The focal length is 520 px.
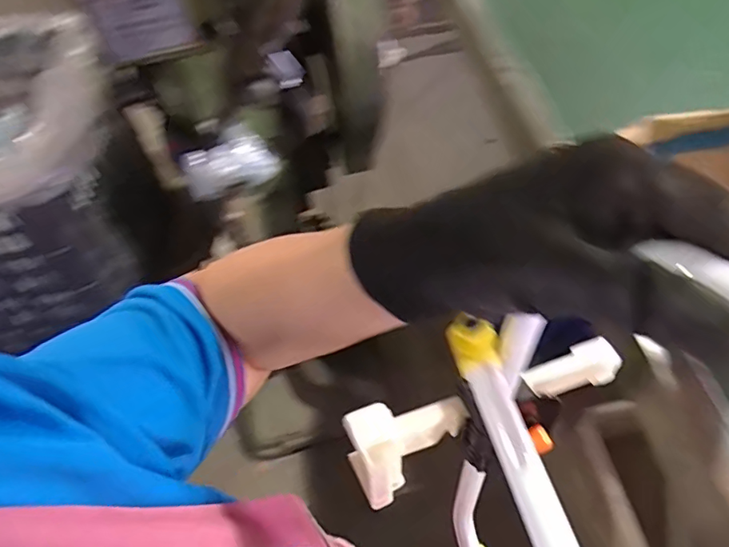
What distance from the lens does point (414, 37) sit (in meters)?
2.466

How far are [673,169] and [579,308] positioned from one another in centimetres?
5.2

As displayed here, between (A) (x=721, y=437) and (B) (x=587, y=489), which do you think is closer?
(A) (x=721, y=437)

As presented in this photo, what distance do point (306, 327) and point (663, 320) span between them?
0.177 m

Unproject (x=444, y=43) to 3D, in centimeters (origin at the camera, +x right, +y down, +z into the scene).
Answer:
(39.2, -113.3, 254.2)

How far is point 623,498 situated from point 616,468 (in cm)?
7.2

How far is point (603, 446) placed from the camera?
4.170 ft

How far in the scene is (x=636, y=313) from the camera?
160 millimetres

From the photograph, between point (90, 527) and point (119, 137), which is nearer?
point (90, 527)

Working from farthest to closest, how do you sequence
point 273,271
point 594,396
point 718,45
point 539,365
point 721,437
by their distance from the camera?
1. point 718,45
2. point 594,396
3. point 721,437
4. point 539,365
5. point 273,271

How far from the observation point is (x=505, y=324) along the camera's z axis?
0.271 m

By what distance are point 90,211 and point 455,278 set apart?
2.431 ft

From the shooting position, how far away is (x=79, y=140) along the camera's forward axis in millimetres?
687

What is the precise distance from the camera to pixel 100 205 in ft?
2.591

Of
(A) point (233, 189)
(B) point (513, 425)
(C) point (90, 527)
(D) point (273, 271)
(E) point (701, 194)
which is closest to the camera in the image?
(E) point (701, 194)

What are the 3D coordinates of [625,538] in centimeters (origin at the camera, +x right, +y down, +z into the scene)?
(60.9, 61.9, 120.4)

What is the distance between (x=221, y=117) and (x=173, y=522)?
1.487ft

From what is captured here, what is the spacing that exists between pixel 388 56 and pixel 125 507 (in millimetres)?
974

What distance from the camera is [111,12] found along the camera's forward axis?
16.96 inches

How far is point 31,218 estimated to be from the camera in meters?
0.688

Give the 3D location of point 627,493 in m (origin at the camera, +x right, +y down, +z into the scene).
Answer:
(0.641, 0.534, 1.254)

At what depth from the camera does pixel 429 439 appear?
35.1 centimetres

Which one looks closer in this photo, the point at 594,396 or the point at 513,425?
the point at 513,425
